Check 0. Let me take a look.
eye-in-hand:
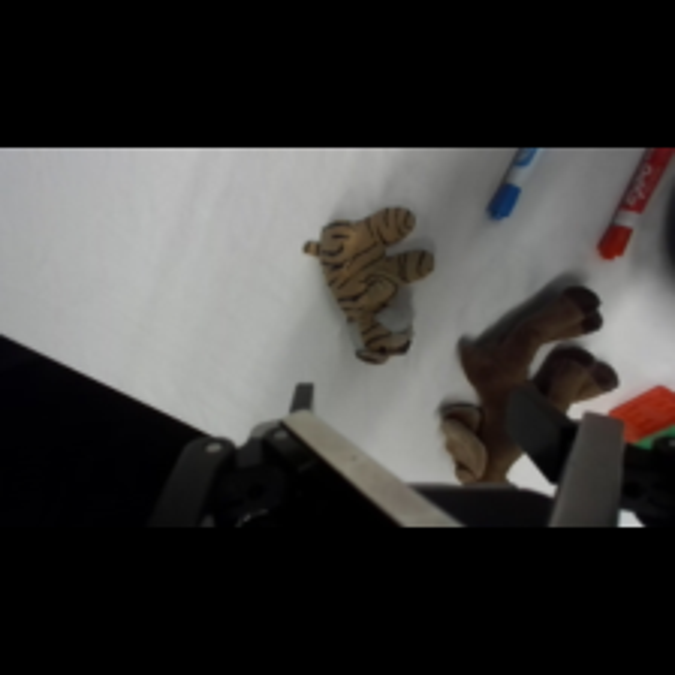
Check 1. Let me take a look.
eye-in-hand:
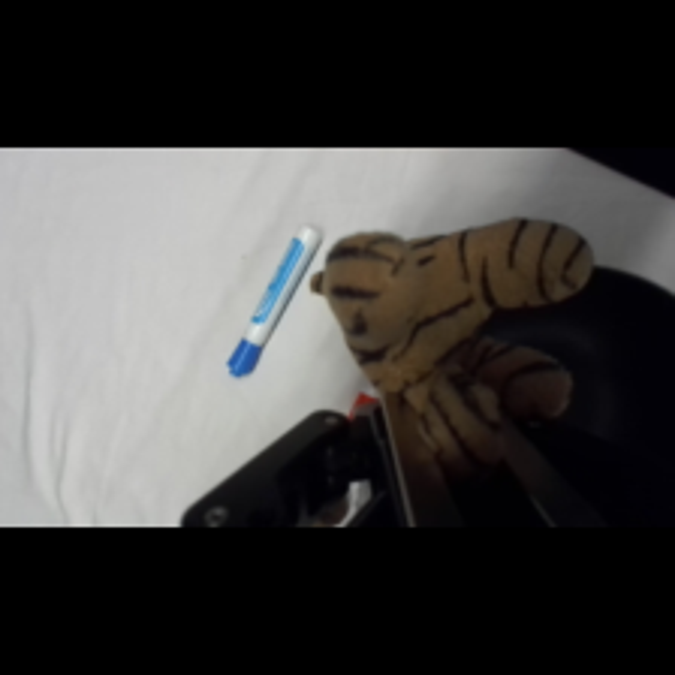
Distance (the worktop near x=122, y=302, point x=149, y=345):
4 centimeters
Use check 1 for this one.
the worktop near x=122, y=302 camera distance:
30 centimeters
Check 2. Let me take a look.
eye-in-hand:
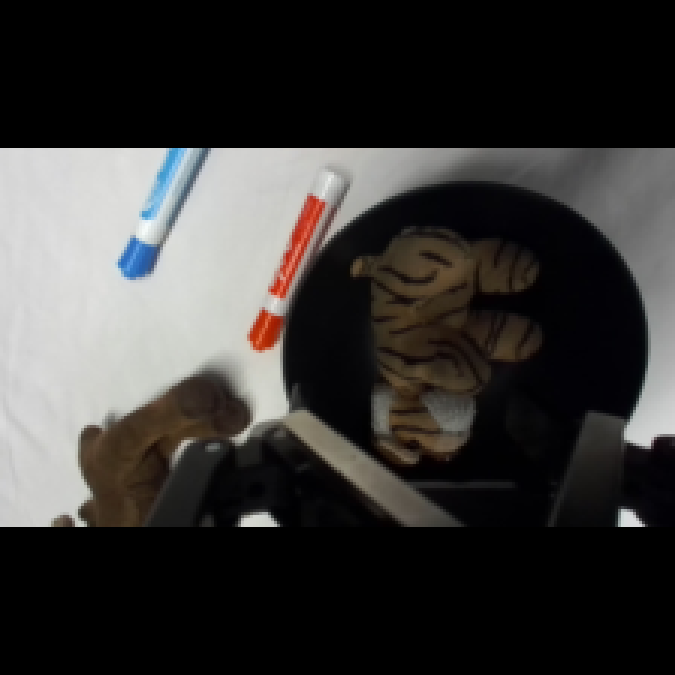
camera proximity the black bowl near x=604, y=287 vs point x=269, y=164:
the black bowl near x=604, y=287
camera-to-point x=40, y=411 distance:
30 centimeters
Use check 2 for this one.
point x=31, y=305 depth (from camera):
28 centimeters
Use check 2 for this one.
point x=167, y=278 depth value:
26 centimeters
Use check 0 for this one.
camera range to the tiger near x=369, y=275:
32 centimeters
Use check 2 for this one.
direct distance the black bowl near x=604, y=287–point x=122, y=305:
30 centimeters
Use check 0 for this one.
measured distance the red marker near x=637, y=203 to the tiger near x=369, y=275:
23 centimeters
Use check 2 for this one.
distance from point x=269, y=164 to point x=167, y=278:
11 centimeters
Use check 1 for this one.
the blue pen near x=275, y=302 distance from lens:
27 centimeters
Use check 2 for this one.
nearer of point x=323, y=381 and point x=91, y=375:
point x=323, y=381
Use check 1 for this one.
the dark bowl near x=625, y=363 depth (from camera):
24 centimeters
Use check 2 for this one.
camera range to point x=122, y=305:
27 centimeters
